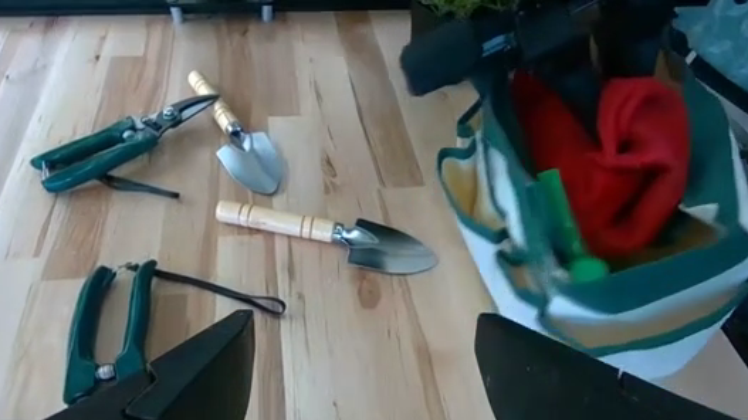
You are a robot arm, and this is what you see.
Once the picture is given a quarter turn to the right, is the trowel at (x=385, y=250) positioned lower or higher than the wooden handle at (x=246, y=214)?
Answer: lower
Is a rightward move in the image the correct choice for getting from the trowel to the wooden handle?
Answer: no
